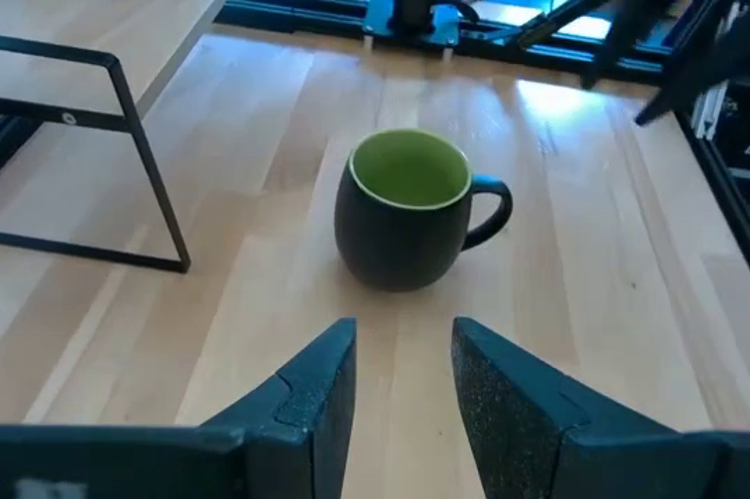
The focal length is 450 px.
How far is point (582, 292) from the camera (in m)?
0.393
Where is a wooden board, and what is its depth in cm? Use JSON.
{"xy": [60, 340], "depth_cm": 32.4}
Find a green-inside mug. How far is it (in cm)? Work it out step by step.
Location: (407, 187)
Edges: (342, 255), (466, 158)
Size in pixels = sqrt((466 - 342)^2 + (255 - 158)^2) = 157 px
Physical size: about 11.3 cm
Depth = focal length * physical size / size in pixels = 450 * 11.3 / 157 = 32.4 cm
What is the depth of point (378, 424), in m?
0.308
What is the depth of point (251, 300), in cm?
35.9
